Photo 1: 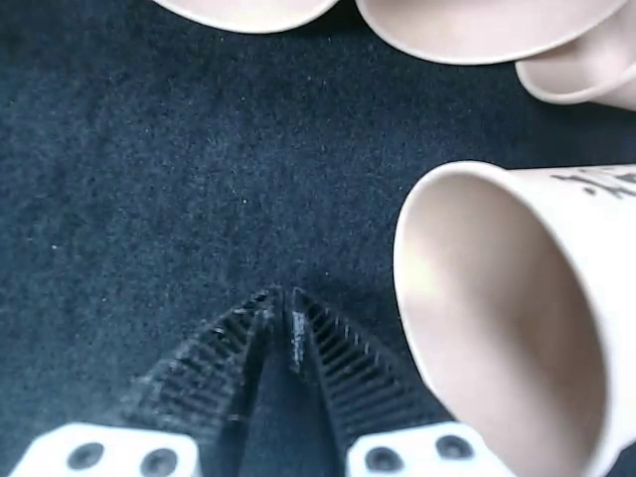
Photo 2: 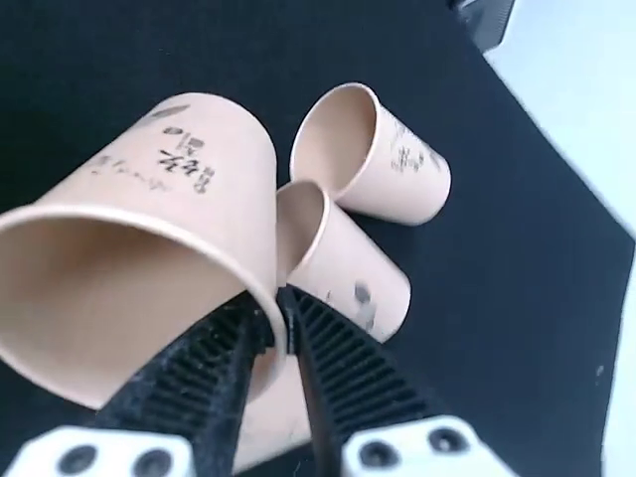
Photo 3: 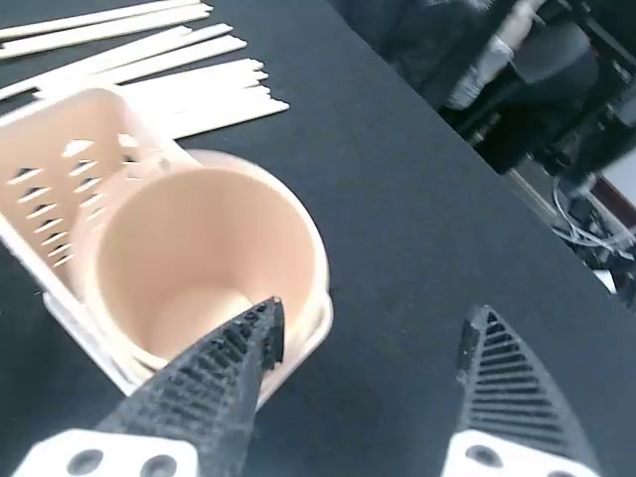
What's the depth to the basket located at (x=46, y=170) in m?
Along the camera's viewing axis, the basket located at (x=46, y=170) is 0.195 metres out.
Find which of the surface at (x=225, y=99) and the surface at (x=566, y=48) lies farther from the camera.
Of the surface at (x=225, y=99) and the surface at (x=566, y=48), the one sitting further away is the surface at (x=566, y=48).
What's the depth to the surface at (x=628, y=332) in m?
In this image, the depth of the surface at (x=628, y=332) is roughly 0.430 metres.
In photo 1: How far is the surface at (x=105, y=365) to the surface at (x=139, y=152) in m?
Going straight from the surface at (x=105, y=365) to the surface at (x=139, y=152) covers 0.061 metres.
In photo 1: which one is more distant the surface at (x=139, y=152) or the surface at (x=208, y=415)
Out of the surface at (x=139, y=152) and the surface at (x=208, y=415), the one further from the camera is the surface at (x=139, y=152).
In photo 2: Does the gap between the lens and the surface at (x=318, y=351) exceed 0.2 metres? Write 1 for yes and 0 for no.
0
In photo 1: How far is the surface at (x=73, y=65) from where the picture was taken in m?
The z-distance from the camera to the surface at (x=73, y=65) is 0.130 metres.
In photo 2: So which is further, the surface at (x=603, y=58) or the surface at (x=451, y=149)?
Depth comparison of the surface at (x=603, y=58) and the surface at (x=451, y=149): the farther is the surface at (x=603, y=58).
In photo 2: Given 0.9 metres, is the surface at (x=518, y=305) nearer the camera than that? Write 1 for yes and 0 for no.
1
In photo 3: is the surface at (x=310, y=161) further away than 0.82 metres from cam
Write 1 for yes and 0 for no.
0
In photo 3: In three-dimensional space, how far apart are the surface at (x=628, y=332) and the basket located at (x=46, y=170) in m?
Straight-line distance, the surface at (x=628, y=332) to the basket located at (x=46, y=170): 0.493 metres.
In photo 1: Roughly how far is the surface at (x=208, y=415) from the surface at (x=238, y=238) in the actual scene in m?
The straight-line distance between the surface at (x=208, y=415) and the surface at (x=238, y=238) is 0.059 metres.
